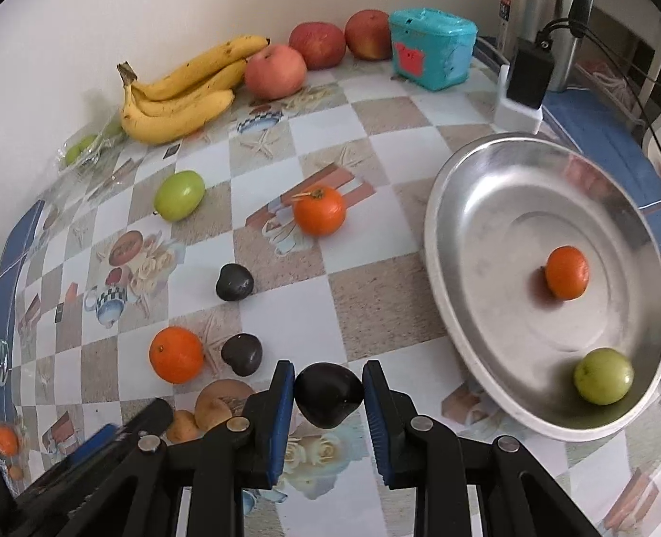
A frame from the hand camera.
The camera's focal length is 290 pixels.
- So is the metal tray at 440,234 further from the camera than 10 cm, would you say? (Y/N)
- Y
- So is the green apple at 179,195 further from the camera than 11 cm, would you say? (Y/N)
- Y
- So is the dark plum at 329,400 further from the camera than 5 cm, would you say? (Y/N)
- Y
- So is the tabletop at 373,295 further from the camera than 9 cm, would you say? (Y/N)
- Y
